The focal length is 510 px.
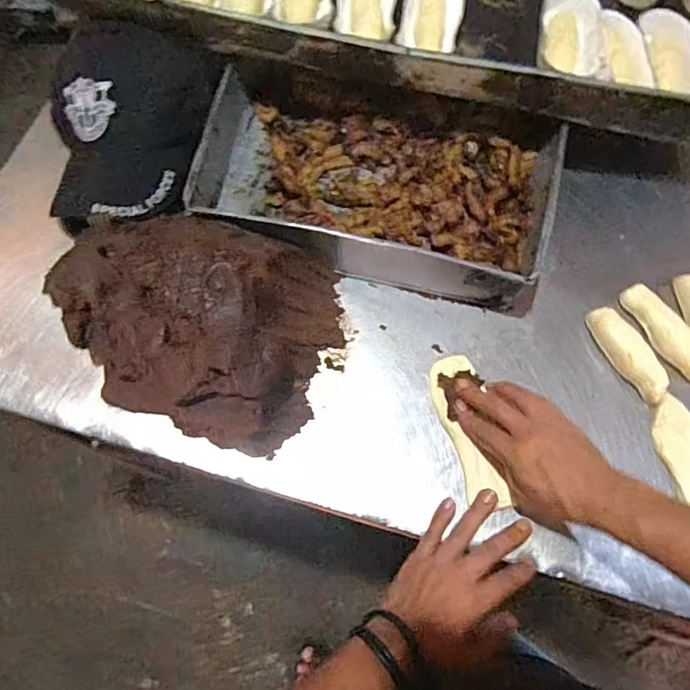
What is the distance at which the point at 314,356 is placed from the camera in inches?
20.05

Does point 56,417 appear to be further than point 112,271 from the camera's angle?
Yes

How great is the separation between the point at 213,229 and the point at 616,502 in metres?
0.41

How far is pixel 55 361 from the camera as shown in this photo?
1.636ft

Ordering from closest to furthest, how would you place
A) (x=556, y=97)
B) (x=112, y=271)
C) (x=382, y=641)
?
(x=382, y=641) → (x=112, y=271) → (x=556, y=97)

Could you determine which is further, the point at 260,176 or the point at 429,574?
the point at 260,176

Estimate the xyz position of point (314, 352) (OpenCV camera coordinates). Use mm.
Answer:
(-30, 8, 510)

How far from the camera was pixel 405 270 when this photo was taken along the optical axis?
554 mm

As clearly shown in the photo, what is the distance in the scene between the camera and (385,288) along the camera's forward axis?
0.55m

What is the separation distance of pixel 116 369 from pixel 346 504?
0.799 feet

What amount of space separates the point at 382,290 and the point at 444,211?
0.11m

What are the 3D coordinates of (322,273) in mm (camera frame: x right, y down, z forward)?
(-24, -76, 538)

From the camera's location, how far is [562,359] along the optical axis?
52.0 centimetres

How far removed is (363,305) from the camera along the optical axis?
1.769 feet

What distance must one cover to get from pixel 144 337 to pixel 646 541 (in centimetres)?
40.8

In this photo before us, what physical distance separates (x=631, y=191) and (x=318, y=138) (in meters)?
0.37

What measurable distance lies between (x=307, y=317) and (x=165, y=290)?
0.515ft

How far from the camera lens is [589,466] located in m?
0.41

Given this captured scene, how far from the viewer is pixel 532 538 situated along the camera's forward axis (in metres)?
0.45

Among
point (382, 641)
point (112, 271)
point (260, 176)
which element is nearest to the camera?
point (382, 641)

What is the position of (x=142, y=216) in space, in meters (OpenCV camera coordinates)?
(-0.202, -0.128, 0.511)

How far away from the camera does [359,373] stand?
0.51m

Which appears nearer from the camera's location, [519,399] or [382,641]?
[382,641]
